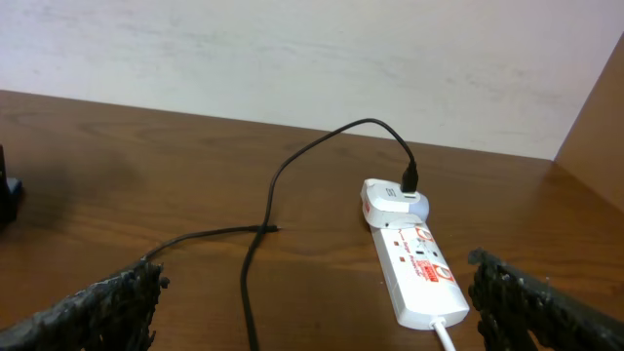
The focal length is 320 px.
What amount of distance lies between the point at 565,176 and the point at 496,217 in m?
0.26

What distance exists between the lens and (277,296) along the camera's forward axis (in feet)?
0.92

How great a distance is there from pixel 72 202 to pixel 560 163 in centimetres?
79.4

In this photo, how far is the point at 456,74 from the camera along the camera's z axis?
1.793 feet

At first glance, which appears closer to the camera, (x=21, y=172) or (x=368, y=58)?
(x=21, y=172)

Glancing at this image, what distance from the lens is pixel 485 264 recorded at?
9.0cm

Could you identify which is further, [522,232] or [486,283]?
[522,232]

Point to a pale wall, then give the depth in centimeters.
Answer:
[292,58], 53.8 centimeters

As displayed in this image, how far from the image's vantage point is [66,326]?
0.203ft

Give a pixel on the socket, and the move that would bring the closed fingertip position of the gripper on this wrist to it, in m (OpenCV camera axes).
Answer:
(414, 268), offset (0.098, 0.053, 0.198)

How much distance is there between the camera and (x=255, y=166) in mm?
462

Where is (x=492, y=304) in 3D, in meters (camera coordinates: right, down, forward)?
(0.051, 0.036, 0.087)

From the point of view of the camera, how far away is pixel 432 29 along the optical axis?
0.51 metres

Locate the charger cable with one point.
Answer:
(245, 289)

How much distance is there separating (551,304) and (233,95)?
1.853 feet

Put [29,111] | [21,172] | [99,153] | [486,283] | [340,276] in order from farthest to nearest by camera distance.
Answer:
[29,111] > [99,153] > [21,172] > [340,276] > [486,283]

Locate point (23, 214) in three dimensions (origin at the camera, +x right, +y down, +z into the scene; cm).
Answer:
(-29.5, 4.1, 32.4)

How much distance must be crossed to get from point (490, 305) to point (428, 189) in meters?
0.40

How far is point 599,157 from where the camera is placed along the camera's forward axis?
53.4 cm

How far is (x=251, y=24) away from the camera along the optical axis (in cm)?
51.2
